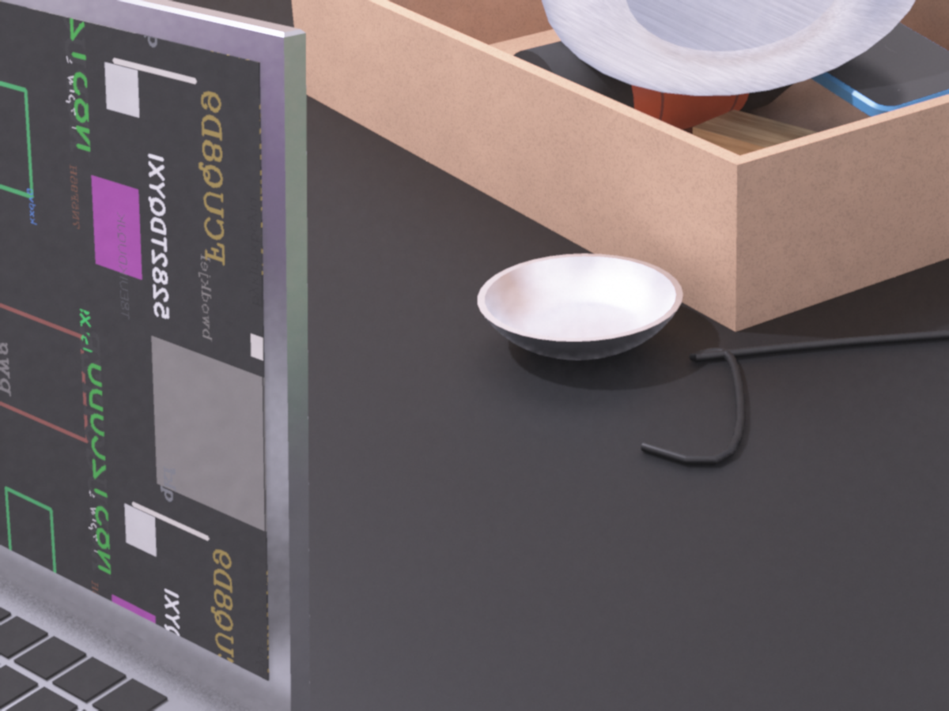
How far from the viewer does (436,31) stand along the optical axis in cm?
95.7

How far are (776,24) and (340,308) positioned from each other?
0.907ft

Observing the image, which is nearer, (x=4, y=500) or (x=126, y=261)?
(x=126, y=261)

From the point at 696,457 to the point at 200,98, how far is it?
0.875ft

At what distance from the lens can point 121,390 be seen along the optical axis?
0.580 meters

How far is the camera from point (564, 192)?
0.895m

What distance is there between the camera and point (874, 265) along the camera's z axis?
2.751 feet

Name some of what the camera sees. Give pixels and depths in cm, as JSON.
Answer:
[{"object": "bowl", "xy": [580, 304], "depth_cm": 82.9}]

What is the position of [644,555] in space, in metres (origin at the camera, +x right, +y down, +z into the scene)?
(0.058, 0.069, 0.659)

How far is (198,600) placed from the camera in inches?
22.97

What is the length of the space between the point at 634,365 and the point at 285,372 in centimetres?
28.1

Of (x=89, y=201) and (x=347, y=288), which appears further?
(x=347, y=288)

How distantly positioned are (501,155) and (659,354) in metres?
0.184

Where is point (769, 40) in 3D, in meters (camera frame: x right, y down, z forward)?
(0.146, -0.156, 0.950)

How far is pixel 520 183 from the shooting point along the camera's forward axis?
928 mm

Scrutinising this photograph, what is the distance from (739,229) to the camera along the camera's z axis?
0.788m

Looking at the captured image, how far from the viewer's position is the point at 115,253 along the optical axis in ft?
1.851

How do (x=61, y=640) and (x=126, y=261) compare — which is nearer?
(x=126, y=261)
